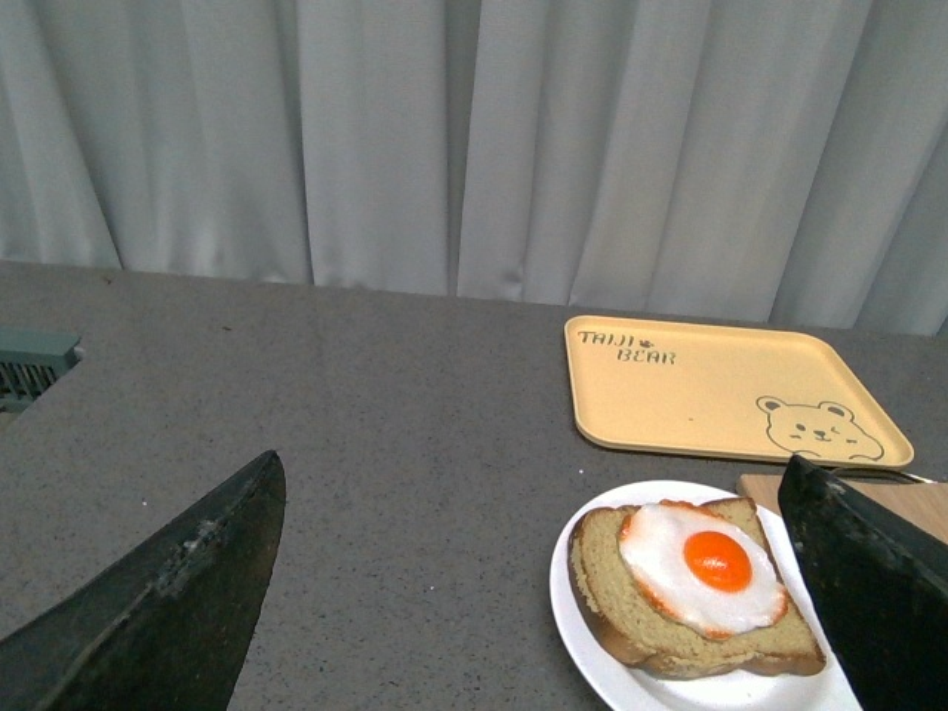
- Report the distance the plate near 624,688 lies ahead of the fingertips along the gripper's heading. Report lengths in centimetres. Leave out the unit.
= 11.4
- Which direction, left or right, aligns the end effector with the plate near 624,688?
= right
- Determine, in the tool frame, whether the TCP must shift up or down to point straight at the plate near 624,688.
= down
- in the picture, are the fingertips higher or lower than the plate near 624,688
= higher
